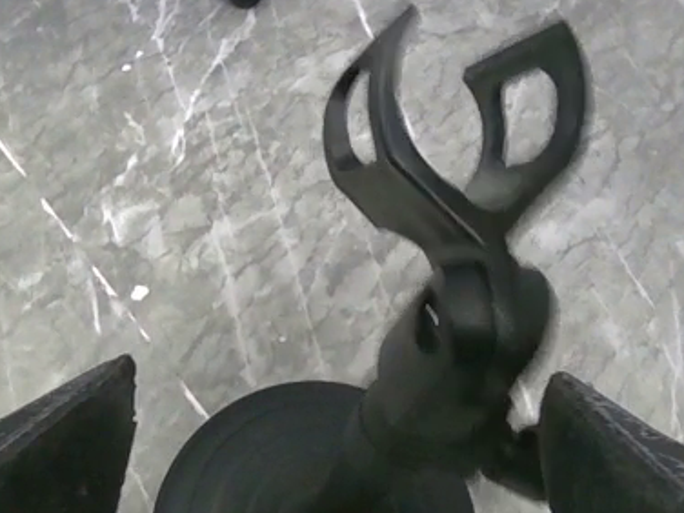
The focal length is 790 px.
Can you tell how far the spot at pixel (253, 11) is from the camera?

41.1 cm

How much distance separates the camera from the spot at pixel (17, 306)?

31.0 cm

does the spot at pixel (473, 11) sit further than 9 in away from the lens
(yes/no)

yes

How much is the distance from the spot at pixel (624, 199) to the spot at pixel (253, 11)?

21.0 cm

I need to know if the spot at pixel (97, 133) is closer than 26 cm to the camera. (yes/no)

no

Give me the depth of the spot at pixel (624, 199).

38.2 cm

